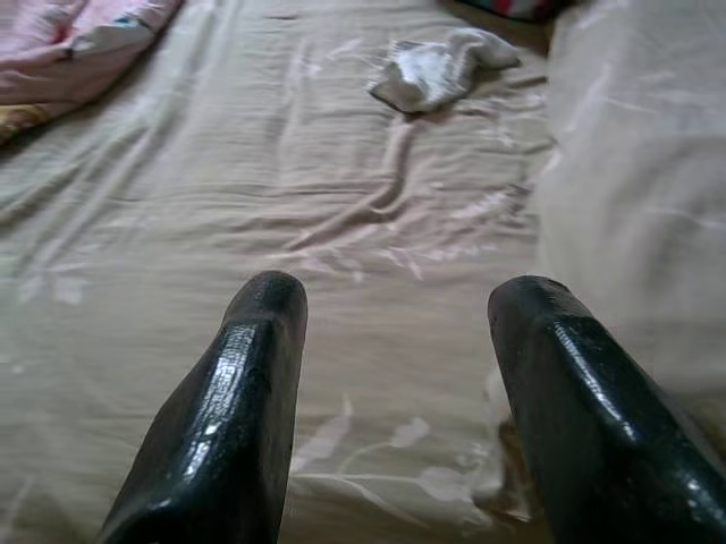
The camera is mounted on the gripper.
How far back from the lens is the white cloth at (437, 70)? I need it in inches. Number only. 25
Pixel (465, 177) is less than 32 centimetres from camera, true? No.
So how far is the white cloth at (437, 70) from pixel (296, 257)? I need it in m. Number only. 0.35
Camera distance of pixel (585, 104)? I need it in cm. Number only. 46
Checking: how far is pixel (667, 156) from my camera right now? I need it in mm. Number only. 348
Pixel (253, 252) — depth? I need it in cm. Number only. 48
